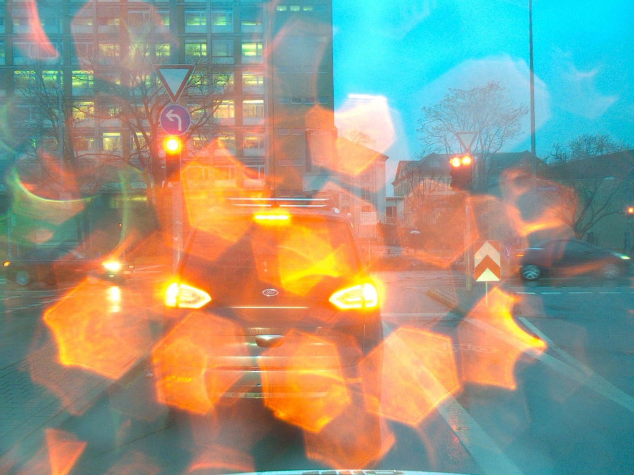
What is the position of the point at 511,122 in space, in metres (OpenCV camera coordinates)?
(3.74, -2.10, 12.25)

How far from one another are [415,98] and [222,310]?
1179cm

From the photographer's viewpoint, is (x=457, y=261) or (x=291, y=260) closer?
(x=291, y=260)

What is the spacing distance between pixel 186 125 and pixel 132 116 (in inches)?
41.2

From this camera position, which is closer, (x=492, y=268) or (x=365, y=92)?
(x=492, y=268)

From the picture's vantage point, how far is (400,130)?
15752mm

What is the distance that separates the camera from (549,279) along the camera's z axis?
39.8ft

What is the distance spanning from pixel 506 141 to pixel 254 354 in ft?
29.9

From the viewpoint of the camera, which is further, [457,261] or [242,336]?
[457,261]

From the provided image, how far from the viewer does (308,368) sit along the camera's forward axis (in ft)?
15.3

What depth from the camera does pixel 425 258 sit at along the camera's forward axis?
41.7ft

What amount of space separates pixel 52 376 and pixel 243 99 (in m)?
7.48

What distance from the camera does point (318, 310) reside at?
4697mm

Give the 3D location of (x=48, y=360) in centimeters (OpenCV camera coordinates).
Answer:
(-300, 131, 719)

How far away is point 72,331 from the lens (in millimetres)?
10173

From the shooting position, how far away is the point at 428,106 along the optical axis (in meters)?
15.5

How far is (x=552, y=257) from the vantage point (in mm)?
12159

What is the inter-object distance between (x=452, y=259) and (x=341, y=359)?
27.3ft

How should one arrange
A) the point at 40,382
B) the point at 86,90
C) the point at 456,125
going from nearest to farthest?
the point at 40,382 < the point at 86,90 < the point at 456,125

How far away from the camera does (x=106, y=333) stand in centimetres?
912

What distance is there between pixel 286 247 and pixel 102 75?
8819 millimetres

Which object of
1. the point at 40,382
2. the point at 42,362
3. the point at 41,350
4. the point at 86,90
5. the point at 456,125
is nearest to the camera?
the point at 40,382

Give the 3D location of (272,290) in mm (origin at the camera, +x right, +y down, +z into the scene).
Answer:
(-332, 376, 4733)
